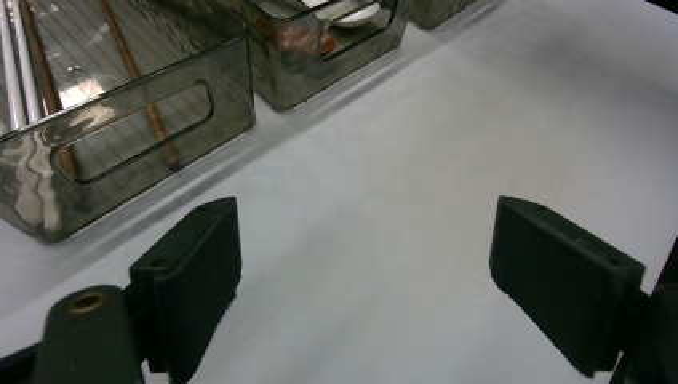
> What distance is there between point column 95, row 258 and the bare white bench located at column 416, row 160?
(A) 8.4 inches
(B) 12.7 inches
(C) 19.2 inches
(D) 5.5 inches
A
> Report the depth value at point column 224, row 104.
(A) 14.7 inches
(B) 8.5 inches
B
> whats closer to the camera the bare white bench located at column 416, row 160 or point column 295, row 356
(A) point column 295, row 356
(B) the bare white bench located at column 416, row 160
A
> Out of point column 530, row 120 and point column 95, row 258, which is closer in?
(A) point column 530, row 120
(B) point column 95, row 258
B
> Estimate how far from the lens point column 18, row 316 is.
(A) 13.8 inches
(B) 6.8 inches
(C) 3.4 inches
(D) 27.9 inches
B
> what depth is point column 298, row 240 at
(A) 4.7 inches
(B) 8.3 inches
B
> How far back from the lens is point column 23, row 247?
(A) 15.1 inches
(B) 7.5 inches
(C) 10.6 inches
B
